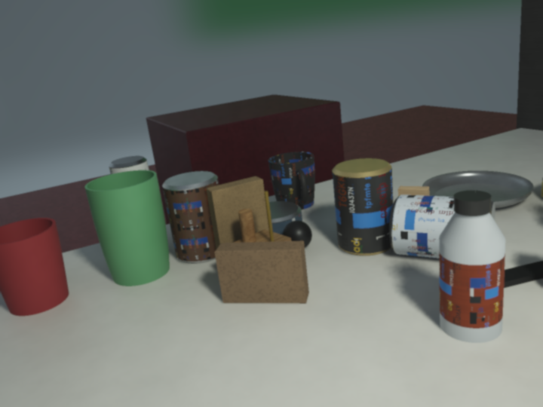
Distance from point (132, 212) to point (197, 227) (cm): 9
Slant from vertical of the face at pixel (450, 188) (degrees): 88
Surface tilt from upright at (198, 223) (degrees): 0
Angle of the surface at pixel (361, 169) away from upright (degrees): 89
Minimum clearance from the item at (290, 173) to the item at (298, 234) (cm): 10
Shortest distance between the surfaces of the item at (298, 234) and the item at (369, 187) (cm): 3
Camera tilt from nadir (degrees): 71
